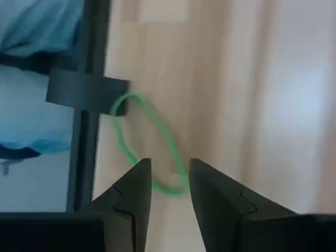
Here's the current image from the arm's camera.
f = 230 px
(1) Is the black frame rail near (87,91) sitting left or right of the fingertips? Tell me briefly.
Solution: Left, I think.
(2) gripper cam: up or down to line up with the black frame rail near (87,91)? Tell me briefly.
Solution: Direction: up.
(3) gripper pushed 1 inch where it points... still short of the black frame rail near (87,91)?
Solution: Yep.
